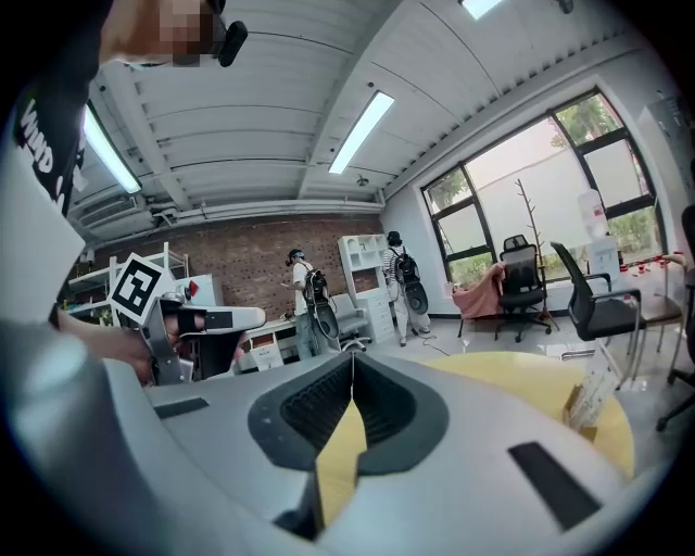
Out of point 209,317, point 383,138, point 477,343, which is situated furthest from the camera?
point 383,138

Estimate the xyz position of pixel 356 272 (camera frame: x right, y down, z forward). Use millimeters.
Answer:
(104, -30, 3338)

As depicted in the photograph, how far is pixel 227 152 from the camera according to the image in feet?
4.894

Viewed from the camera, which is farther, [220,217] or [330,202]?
[330,202]

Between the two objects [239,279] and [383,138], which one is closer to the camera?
[383,138]

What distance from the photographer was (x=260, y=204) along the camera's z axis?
2.297 meters

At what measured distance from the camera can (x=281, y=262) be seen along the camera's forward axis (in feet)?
8.930

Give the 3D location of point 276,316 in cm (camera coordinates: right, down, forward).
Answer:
(-125.4, 71.9, 254.4)

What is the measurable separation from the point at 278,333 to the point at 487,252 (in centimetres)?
364.8

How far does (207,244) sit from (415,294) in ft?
11.321

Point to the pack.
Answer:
[593,401]

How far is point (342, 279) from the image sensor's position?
320.4 cm

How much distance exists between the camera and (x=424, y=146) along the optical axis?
2.191 m

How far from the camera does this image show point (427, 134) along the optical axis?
6.286 feet

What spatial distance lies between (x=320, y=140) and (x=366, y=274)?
250.7 cm

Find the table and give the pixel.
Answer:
[510, 374]

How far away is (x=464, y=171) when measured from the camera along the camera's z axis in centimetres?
218.1

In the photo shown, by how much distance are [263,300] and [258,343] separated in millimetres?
799

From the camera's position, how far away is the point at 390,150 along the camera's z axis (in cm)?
224.5
